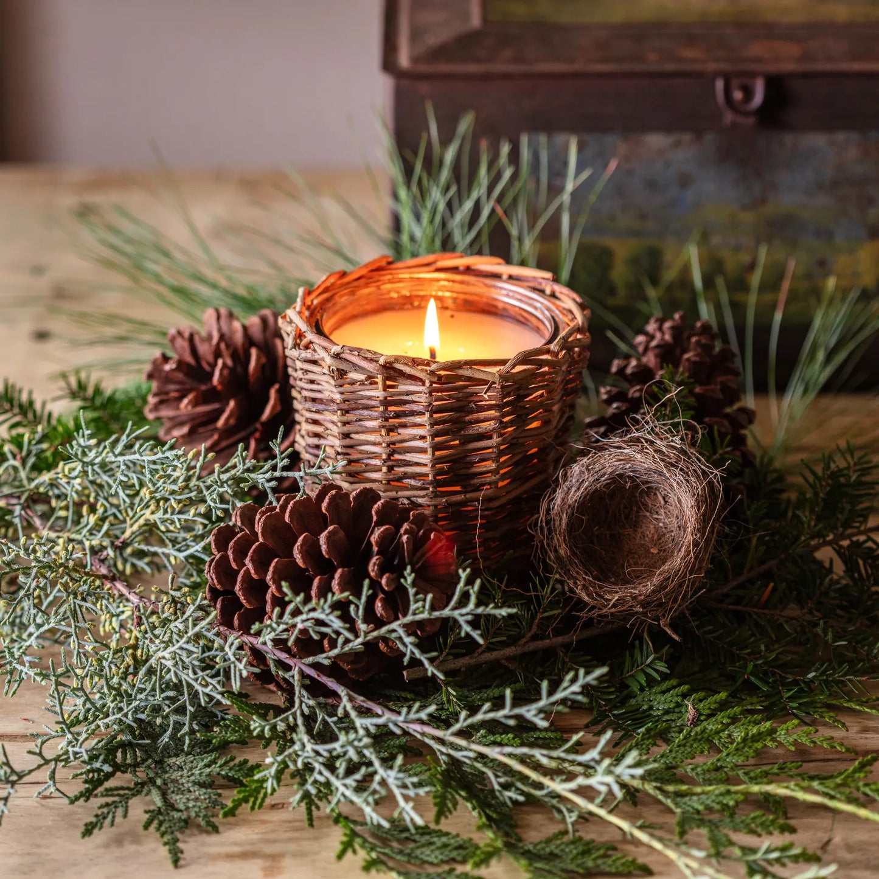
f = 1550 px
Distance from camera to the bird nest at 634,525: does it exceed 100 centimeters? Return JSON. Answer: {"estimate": false}
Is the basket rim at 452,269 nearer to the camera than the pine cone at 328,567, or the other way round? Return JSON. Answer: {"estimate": "pine cone"}
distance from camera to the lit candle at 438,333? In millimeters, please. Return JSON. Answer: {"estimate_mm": 624}
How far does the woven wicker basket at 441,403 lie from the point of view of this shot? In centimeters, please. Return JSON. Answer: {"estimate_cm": 55.8}
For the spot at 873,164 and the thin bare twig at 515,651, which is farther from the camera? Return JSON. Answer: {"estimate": "spot at 873,164"}
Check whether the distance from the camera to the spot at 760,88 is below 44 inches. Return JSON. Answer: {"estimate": true}
